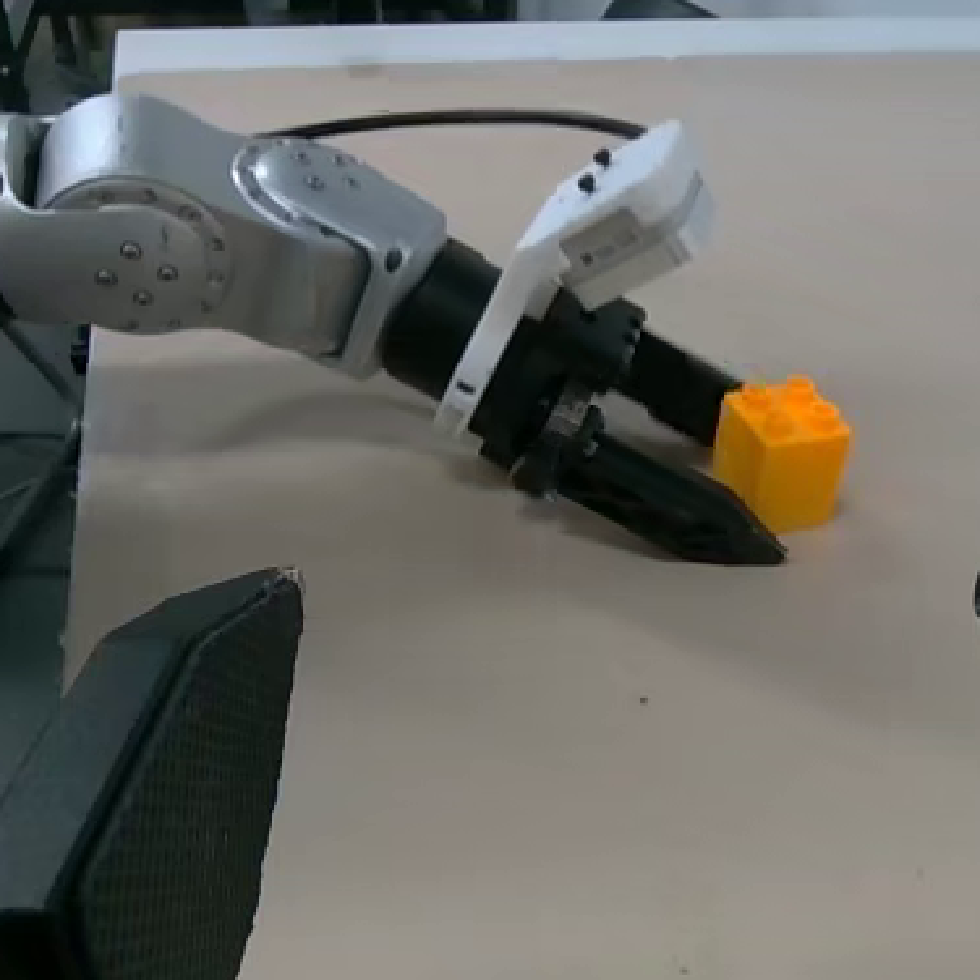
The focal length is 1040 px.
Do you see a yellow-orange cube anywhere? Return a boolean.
true
